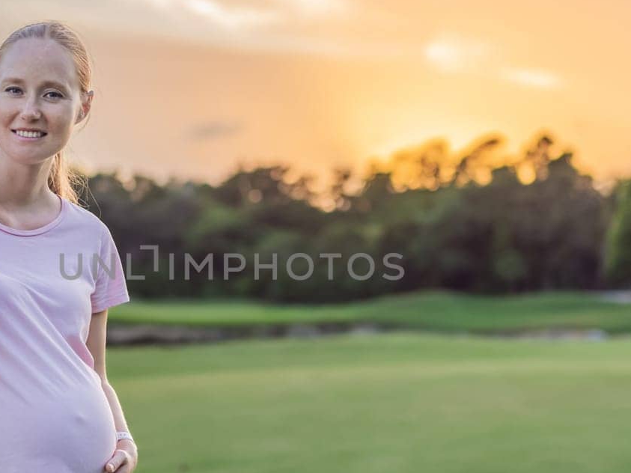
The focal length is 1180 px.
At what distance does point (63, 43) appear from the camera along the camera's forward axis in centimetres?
227

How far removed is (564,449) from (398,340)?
1641 cm

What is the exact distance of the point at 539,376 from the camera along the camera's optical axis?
12.7 m

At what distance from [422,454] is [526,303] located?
3435 cm

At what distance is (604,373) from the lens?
12.6 m

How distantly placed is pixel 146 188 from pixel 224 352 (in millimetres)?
41037

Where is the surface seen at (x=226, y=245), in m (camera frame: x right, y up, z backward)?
(-4.21, -0.44, -55.47)

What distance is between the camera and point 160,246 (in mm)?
55458

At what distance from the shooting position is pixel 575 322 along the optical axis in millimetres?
36534

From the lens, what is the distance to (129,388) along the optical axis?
46.5 ft

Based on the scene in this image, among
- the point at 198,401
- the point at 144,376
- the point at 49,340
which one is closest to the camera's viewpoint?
the point at 49,340

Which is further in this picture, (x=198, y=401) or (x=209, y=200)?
(x=209, y=200)

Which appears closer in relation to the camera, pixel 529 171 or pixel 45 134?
pixel 45 134

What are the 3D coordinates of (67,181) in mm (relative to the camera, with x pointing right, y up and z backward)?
(-540, 120, -2543)

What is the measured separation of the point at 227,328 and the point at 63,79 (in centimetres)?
3604

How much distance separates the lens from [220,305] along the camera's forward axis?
5072 cm

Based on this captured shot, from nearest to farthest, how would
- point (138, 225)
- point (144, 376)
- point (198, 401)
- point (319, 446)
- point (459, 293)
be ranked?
point (319, 446) < point (198, 401) < point (144, 376) < point (459, 293) < point (138, 225)

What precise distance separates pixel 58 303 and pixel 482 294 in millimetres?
46800

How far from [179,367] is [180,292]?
35046 millimetres

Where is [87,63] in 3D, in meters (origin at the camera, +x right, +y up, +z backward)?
(-0.46, 0.35, -2.36)

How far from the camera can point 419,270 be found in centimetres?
5053

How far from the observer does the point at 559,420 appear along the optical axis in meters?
9.33

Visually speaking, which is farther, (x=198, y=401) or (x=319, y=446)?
(x=198, y=401)
